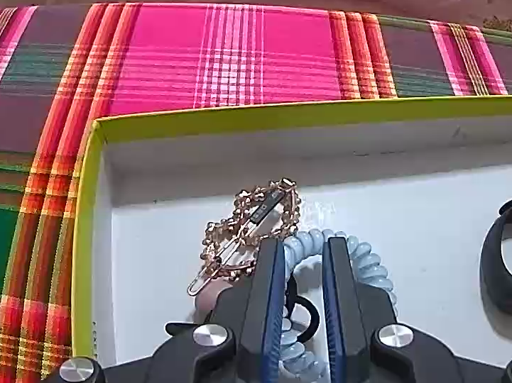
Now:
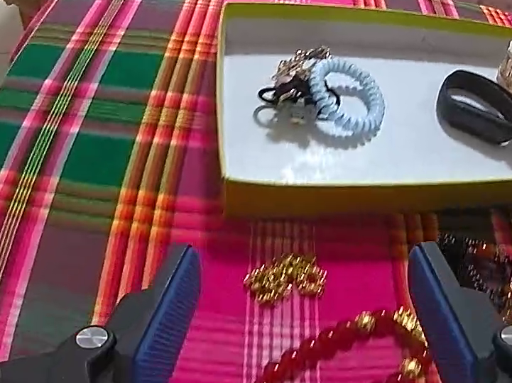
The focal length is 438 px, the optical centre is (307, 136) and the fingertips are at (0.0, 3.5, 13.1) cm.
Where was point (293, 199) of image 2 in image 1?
out of view
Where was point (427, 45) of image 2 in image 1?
[459, 139]
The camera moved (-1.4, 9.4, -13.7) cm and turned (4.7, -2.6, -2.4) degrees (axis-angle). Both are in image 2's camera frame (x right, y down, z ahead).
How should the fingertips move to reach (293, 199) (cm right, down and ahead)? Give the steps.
Match in image 1: out of view, so can't triangulate
Depth ≈ 20.5 cm
Right of the camera = (x - centre x) × depth / focal length = (293 - 307) × 20.5 / 438 = -0.7 cm
Down from the camera = (y - centre y) × depth / focal length = (199 - 136) × 20.5 / 438 = 2.9 cm
Offset = (right, down, depth) - fingertips = (-0.7, 2.9, 20.5) - (0.0, 3.5, 13.1) = (-0.7, -0.6, 7.4) cm
Would closing now pinch that exact spot? no
